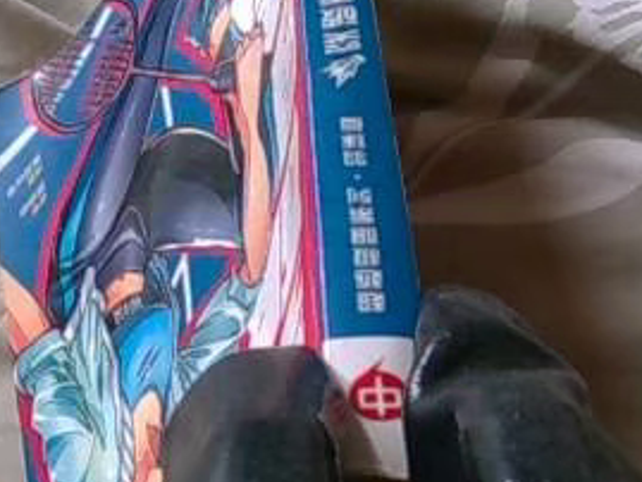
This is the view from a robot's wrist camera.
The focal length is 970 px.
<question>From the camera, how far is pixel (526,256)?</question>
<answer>19.4cm</answer>
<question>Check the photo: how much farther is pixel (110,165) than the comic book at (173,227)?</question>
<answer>3.7cm</answer>
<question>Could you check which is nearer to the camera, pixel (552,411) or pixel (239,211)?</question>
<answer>Pixel (552,411)</answer>
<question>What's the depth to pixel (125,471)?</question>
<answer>20.1cm</answer>
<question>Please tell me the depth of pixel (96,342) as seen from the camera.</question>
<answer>22.8cm</answer>
